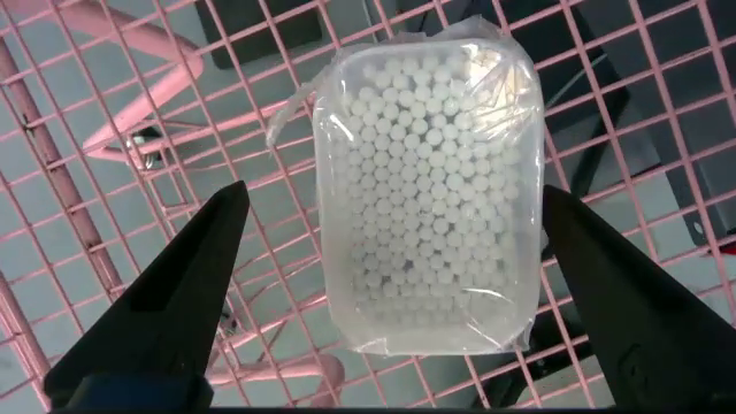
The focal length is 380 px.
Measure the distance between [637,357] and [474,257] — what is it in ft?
0.139

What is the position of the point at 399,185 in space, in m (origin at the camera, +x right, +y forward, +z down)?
(0.009, 0.104, -0.008)

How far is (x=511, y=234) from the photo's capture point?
0.104 meters

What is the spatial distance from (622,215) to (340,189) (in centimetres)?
75.3

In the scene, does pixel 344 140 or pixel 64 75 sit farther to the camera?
pixel 64 75

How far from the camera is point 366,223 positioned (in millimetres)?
106

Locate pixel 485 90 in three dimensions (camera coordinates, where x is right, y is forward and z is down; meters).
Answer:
(0.030, 0.098, -0.032)

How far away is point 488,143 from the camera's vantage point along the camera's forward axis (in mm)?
100

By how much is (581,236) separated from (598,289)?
0.050ft

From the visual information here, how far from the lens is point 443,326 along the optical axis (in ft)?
0.357

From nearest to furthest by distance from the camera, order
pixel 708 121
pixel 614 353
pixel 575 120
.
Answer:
pixel 614 353
pixel 708 121
pixel 575 120

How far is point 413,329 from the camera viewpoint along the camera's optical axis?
109 millimetres

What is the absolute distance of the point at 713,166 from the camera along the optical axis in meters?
0.264

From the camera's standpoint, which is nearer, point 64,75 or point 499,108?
point 499,108

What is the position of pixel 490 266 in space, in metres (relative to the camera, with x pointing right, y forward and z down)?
(0.034, 0.106, 0.015)

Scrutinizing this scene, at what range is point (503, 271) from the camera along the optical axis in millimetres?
106

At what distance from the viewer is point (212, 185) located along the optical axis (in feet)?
2.435

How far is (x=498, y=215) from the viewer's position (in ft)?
0.340

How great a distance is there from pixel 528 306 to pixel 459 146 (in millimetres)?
48

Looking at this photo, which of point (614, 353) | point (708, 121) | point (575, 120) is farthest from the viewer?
point (575, 120)

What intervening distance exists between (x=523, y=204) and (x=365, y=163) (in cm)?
4.4

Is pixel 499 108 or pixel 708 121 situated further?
pixel 708 121
